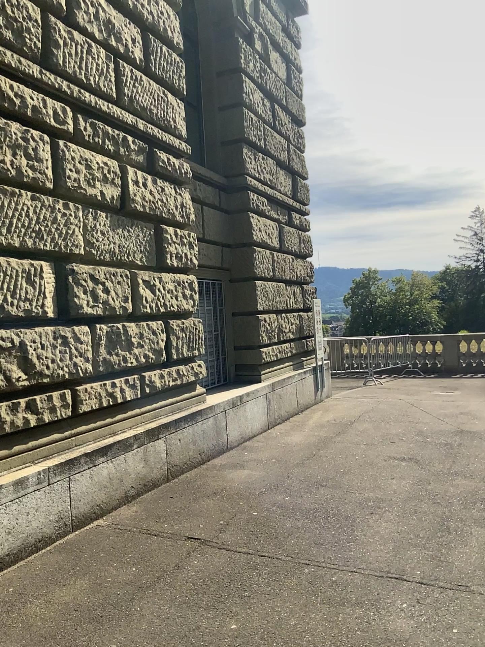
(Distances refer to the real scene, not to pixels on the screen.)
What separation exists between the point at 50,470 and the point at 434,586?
105 inches

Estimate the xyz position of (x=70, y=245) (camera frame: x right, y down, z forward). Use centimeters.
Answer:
(-141, -59, 443)

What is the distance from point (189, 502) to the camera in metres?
4.45

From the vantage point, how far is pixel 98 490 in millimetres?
4266

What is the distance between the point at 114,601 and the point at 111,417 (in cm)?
197

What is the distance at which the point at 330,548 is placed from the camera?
11.7 ft

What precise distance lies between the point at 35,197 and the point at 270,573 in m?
3.13

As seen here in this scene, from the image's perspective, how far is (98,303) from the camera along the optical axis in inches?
186

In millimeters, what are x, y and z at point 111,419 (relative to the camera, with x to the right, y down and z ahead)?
(-1153, 912, 4762)

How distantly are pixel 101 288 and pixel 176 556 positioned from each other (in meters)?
2.34

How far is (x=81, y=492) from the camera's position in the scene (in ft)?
13.5

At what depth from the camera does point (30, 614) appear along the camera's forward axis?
2900mm

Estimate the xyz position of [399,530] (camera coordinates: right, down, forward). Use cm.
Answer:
(112, 152, 381)

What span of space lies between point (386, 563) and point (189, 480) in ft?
7.05

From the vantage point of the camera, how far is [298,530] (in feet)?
12.6

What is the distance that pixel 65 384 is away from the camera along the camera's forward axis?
14.0ft

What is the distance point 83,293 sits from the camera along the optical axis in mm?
4551
